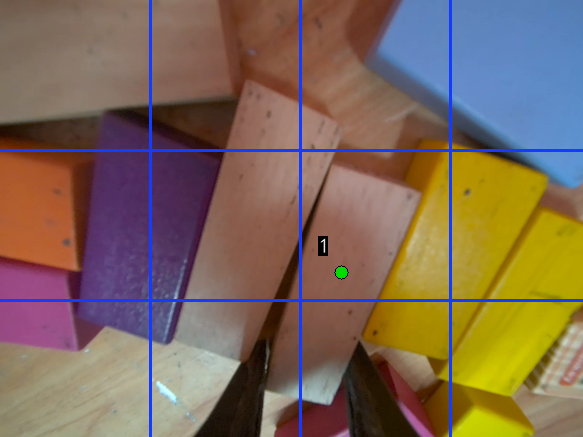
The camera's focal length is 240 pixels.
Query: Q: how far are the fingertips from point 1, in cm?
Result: Around 4.5 cm.
